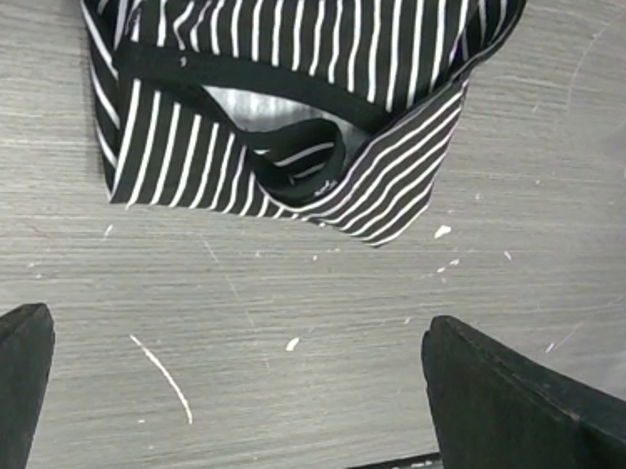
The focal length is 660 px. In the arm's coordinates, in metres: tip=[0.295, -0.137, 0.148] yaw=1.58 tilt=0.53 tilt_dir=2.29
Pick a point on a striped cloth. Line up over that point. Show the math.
Striped cloth: at (296, 0)
Spot straight below the gripper: (103, 131)
Error right in the picture ~ 0.076 m
Error up in the picture ~ 0.043 m
Picture right, in the arm's axes = (cos(yaw), sin(yaw)) = (cos(1.58), sin(1.58)) = (-0.009, 1.000)
Picture up, in the arm's axes = (-sin(yaw), cos(yaw)) = (-1.000, -0.009)
Move = error right * picture right + error up * picture up = 0.076 * (-0.009, 1.000) + 0.043 * (-1.000, -0.009) = (-0.044, 0.076) m
New position = tip + move = (0.295, -0.137) + (-0.044, 0.076) = (0.251, -0.061) m
Length of the move = sqrt((-0.044)**2 + 0.076**2) = 0.088 m
Lined up before the move (within 0.02 m)? 0.088 >= 0.02, so no
